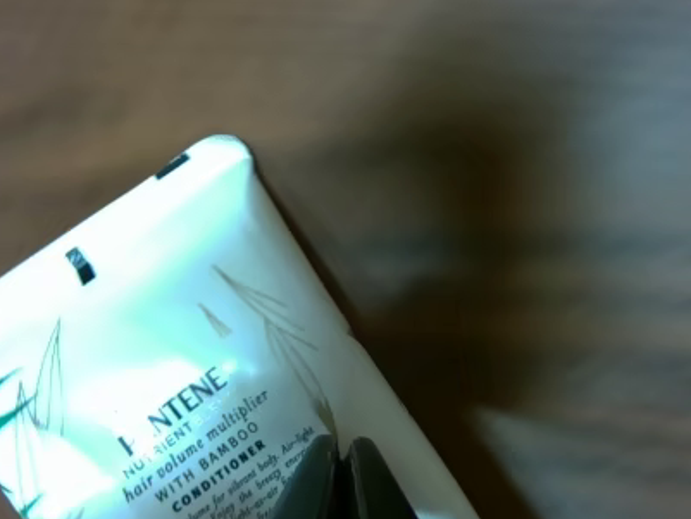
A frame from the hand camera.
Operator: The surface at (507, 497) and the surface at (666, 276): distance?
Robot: 51 millimetres
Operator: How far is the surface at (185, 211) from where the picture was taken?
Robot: 104 millimetres
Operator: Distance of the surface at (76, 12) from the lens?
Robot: 120 millimetres
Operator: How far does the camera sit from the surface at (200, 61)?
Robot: 113 millimetres
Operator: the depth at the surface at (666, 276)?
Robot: 96 millimetres
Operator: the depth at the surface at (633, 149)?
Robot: 94 millimetres
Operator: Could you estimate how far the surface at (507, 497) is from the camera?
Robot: 109 millimetres
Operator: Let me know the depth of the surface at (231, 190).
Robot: 107 millimetres
